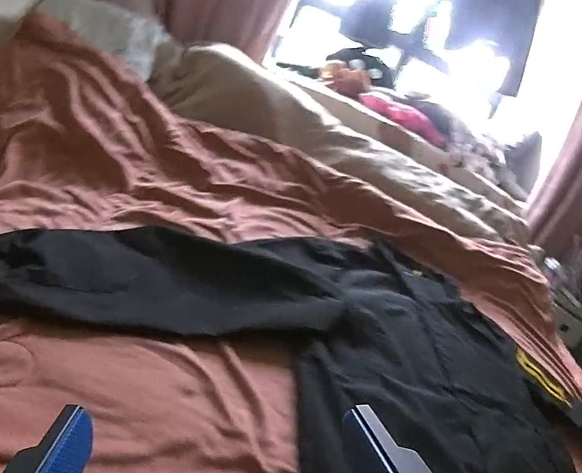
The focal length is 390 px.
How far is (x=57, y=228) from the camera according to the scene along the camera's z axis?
466 millimetres

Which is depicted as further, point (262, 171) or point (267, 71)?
point (267, 71)

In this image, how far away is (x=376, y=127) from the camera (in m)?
1.73

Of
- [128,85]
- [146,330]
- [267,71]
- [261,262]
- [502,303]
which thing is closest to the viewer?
[146,330]

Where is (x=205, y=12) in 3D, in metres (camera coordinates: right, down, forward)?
(-0.288, -0.920, 1.376)

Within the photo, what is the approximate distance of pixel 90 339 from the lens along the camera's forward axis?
1.091 ft

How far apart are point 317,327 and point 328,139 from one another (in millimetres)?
836

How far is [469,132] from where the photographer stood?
6.165ft

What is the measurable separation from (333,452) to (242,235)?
16.14 inches

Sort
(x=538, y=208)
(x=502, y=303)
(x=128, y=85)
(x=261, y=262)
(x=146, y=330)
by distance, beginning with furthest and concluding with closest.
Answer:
(x=538, y=208), (x=502, y=303), (x=128, y=85), (x=261, y=262), (x=146, y=330)

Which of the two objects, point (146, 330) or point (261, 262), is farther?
point (261, 262)

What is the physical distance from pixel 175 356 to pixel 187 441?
3.87 inches

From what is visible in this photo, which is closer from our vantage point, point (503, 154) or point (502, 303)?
point (502, 303)

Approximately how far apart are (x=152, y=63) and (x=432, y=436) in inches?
42.64

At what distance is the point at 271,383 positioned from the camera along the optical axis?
0.39 metres

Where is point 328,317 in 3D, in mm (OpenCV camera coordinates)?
(49, 102, 495)

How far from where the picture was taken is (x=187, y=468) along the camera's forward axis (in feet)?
0.87

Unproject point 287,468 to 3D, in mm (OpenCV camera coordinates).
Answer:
(4, 201, 301)

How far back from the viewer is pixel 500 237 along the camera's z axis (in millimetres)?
1224

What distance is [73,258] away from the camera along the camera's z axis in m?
0.41

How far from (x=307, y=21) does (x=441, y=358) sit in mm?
2034

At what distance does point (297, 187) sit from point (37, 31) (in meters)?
0.73

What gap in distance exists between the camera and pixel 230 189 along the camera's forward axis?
78.5 cm
